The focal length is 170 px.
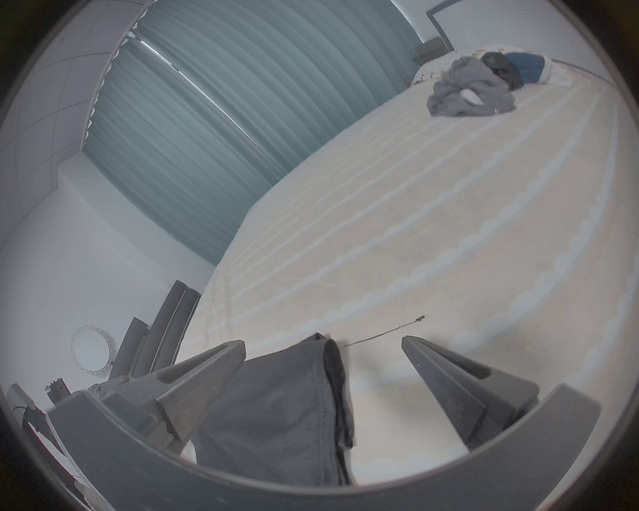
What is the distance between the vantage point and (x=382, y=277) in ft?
0.61

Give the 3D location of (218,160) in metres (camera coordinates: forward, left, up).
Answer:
(1.315, 0.917, 0.874)

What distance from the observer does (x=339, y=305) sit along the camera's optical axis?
7.89 inches

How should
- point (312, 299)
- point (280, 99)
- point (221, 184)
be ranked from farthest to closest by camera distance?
point (221, 184) → point (280, 99) → point (312, 299)

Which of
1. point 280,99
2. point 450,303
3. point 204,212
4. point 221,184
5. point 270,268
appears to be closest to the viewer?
point 450,303

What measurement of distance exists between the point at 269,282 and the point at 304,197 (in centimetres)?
31.2

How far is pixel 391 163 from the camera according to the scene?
0.32 m

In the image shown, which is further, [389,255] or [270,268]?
[270,268]

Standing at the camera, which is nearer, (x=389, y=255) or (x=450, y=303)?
(x=450, y=303)

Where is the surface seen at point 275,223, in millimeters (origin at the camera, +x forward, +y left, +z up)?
(555, 144, 109)

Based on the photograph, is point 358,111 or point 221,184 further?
point 221,184

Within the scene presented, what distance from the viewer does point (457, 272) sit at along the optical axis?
132mm

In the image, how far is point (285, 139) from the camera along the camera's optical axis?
125.2cm

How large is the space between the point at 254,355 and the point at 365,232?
0.841 feet

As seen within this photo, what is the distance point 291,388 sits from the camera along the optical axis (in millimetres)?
152

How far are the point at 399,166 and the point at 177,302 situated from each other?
233.0 cm

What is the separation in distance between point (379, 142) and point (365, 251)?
40.1cm

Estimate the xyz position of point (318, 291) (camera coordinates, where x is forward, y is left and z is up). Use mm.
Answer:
(238, 1, -50)

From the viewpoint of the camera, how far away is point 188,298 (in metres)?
1.73

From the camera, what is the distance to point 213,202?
5.206ft

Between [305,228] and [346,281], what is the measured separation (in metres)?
0.20

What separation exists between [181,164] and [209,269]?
4.477 feet

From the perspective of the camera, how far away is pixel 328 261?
0.26 metres
